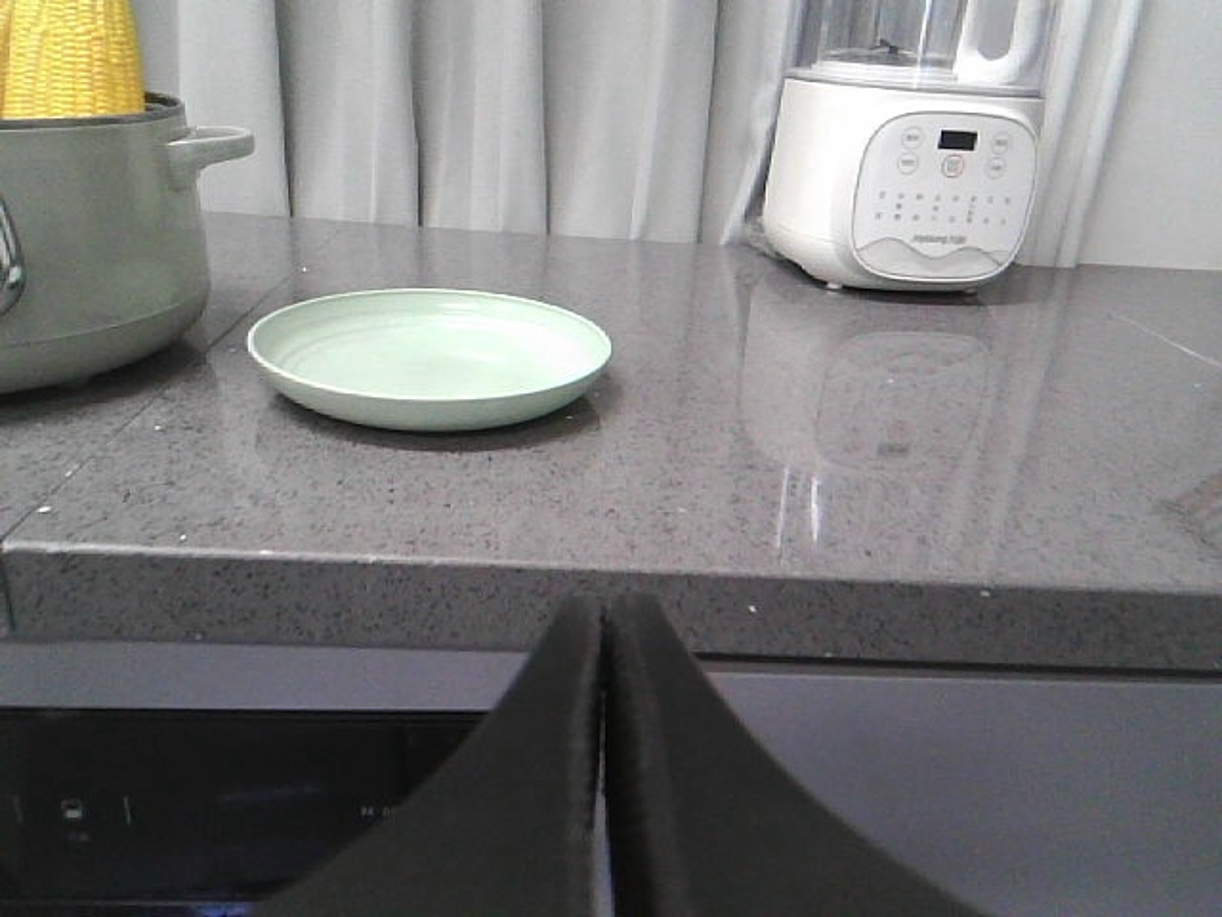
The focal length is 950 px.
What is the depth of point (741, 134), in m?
0.94
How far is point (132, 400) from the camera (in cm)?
49.1
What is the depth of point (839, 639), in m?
0.40
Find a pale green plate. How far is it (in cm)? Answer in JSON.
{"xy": [375, 358], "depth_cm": 55.5}
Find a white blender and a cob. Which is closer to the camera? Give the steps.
White blender: pixel (902, 172), depth ≈ 74.7 cm
Cob: pixel (69, 56), depth ≈ 50.9 cm
Compare the depths: 50.9 < 74.7
Answer: cob
